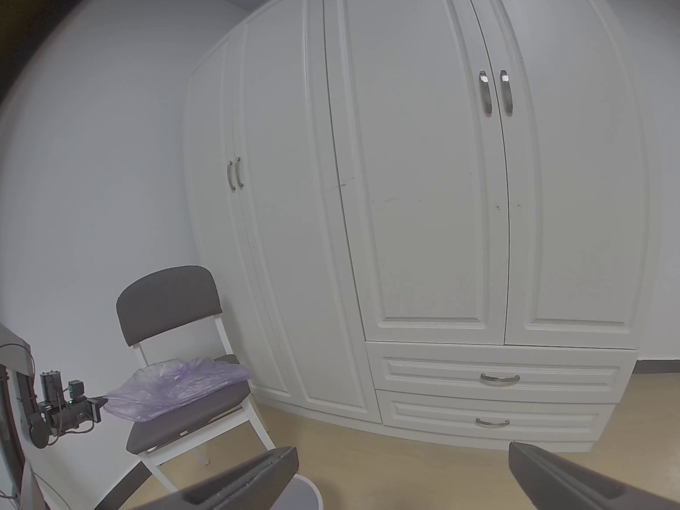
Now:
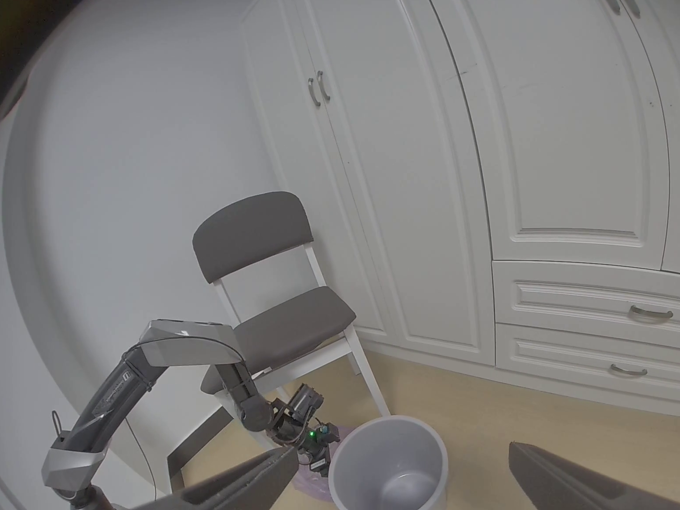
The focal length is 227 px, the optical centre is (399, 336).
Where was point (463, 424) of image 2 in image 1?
[356, 475]
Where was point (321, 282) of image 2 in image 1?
[228, 350]
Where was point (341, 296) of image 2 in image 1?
[247, 362]
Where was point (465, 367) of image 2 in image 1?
[359, 424]
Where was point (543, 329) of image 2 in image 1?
[414, 393]
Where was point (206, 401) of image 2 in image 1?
[128, 459]
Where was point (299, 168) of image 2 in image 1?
[215, 241]
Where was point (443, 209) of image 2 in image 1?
[326, 298]
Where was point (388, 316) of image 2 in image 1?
[290, 379]
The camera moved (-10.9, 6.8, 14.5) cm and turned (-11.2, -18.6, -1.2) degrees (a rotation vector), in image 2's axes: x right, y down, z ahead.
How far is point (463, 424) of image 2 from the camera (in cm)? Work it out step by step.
Match in image 1: (356, 475)
Lens distortion: too large to triangulate
Estimated depth: about 66.8 cm
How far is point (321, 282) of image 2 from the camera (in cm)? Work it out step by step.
Match in image 1: (228, 350)
Lens distortion: too large to triangulate
Estimated depth: about 76.0 cm
